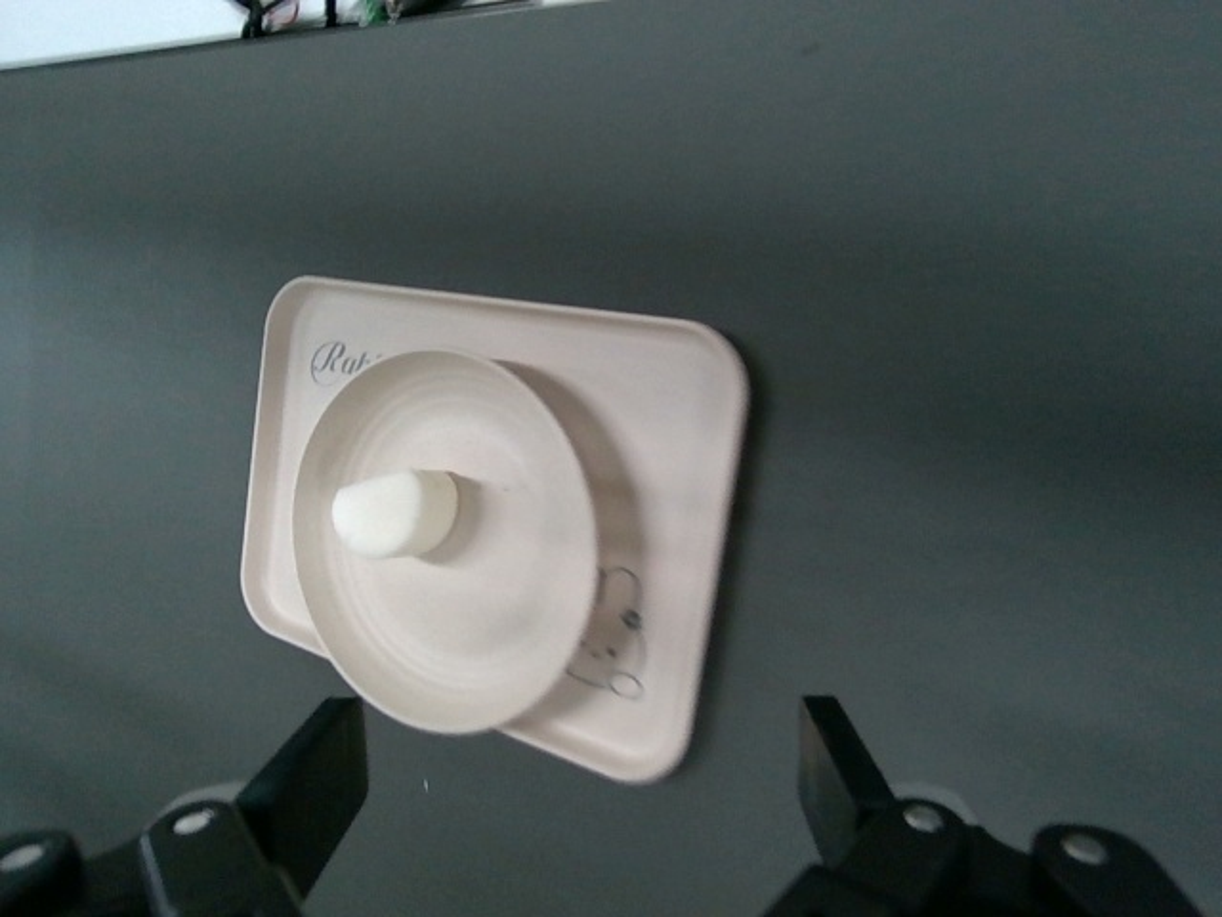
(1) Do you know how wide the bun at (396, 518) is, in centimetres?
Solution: 4.2 centimetres
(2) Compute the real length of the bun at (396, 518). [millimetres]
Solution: 64 millimetres
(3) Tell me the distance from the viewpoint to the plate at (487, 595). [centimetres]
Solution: 39.8 centimetres
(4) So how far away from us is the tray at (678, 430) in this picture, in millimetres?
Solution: 348 millimetres
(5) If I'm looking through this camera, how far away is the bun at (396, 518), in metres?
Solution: 0.368 metres
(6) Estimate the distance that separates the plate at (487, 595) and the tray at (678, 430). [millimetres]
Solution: 140 millimetres
